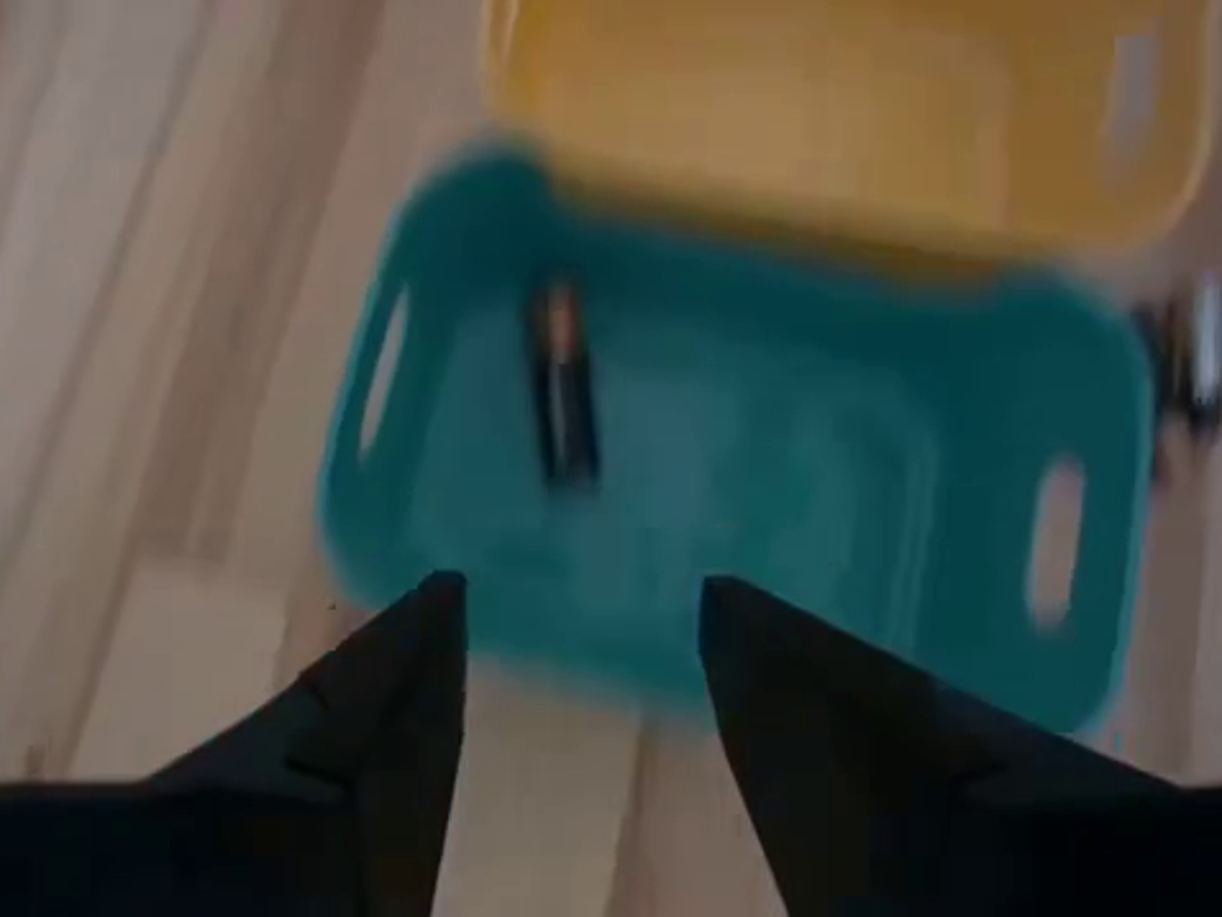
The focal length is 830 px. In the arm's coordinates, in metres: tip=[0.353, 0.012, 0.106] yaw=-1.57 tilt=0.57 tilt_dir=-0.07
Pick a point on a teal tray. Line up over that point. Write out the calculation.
Teal tray: pixel (539, 580)
Where the gripper would land: (531, 626)
Error right in the picture ≈ 0.002 m
Error up in the picture ≈ 0.012 m
Picture right, in the arm's axes = (cos(yaw), sin(yaw)) = (cos(-1.57), sin(-1.57)) = (0.001, -1.000)
Picture up, in the arm's axes = (-sin(yaw), cos(yaw)) = (1.000, 0.001)
Move = error right × picture right + error up × picture up = 0.002 × (0.001, -1.000) + 0.012 × (1.000, 0.001) = (0.012, -0.002) m
Target = tip + move = (0.353, 0.012) + (0.012, -0.002) = (0.365, 0.010) m
Distance to move = √(0.012² + (-0.002)²) = 0.012 m
Already lined up (within 0.02 m)? 0.012 < 0.02, so yes
